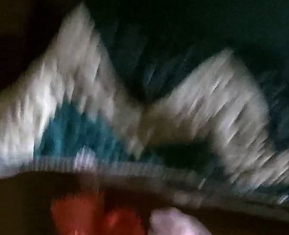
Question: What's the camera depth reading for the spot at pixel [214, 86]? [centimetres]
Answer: 27.2 centimetres

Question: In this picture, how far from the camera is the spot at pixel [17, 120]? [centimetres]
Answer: 30.9 centimetres

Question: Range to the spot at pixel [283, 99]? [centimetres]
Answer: 27.6 centimetres

